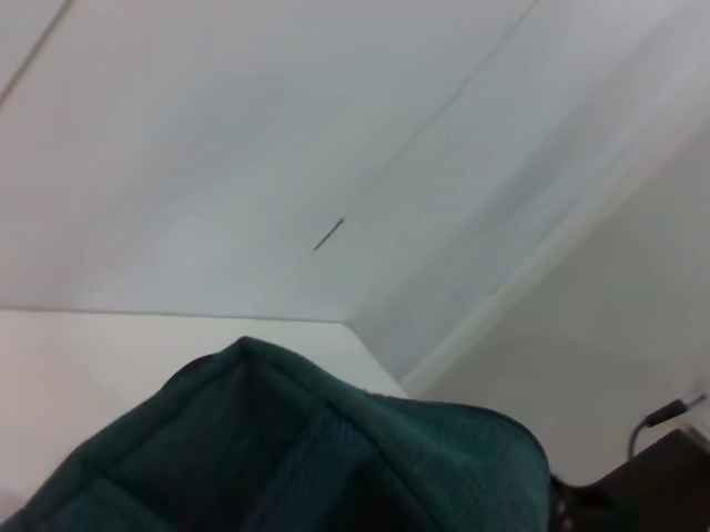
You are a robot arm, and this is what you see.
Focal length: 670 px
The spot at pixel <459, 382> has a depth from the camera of 1.72 m.
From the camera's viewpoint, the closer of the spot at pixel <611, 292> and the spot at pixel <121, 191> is the spot at pixel <121, 191>.
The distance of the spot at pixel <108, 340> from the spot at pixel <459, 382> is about 1.32 m.
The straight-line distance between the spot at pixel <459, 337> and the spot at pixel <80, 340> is 1.14 m.
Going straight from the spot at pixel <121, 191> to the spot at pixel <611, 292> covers 1.40 m.
